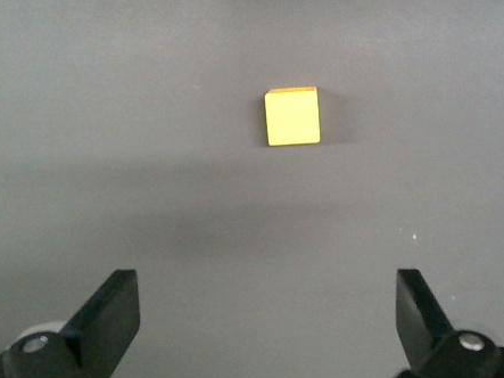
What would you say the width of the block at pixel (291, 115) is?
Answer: 5.2 centimetres
